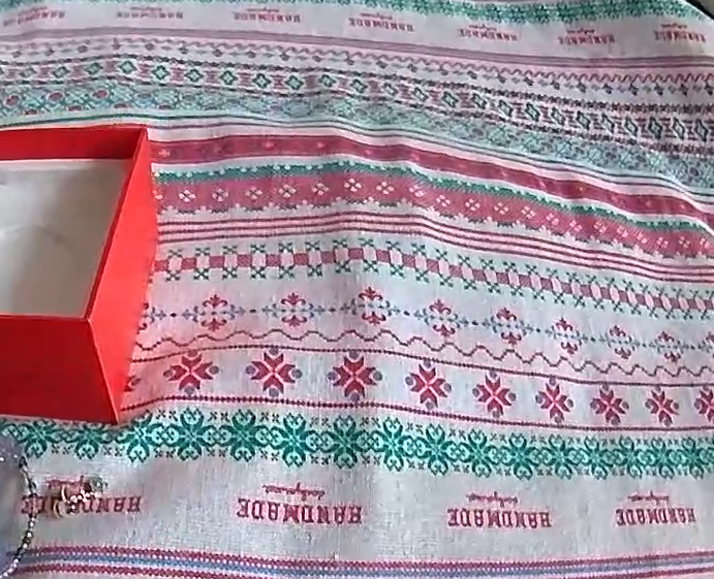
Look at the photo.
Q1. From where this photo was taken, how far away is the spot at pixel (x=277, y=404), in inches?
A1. 8.5

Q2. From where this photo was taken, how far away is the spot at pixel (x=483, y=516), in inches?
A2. 8.2

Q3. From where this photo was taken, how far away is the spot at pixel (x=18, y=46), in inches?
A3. 13.1

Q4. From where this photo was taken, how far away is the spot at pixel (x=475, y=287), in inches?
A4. 10.7

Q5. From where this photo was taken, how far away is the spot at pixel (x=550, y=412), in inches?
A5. 9.7

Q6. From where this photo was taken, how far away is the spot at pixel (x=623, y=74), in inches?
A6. 15.5

